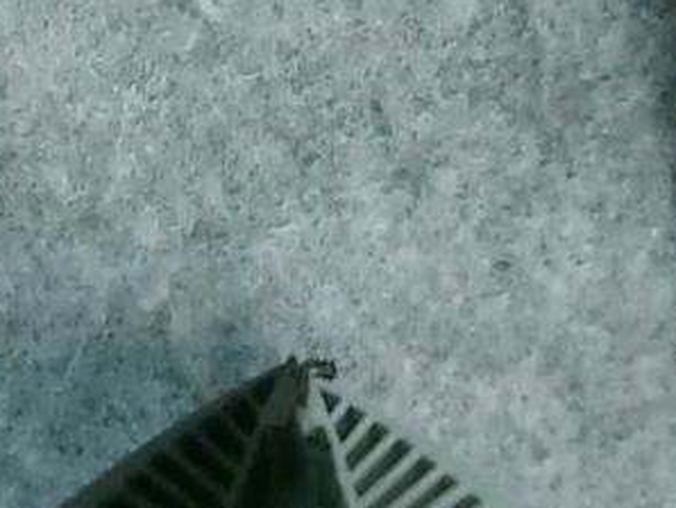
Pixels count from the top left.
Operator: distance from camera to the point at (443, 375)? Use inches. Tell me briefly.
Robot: 5.2 inches.
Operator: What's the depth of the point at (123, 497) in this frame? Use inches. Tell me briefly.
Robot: 4.0 inches or so.
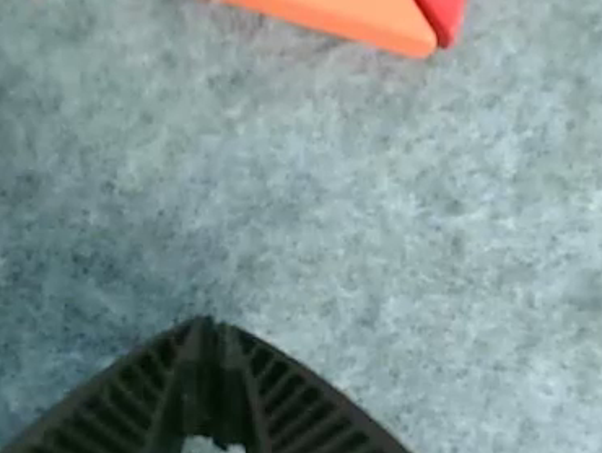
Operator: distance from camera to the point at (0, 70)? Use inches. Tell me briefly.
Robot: 5.4 inches.
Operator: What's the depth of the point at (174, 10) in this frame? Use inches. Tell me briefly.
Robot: 5.6 inches or so.
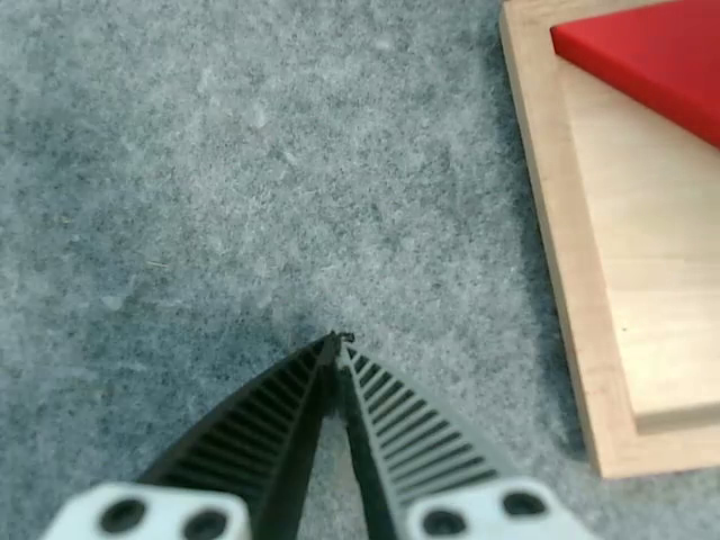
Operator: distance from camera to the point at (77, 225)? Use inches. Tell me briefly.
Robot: 5.8 inches.
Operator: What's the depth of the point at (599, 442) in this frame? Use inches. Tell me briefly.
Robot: 4.6 inches or so.
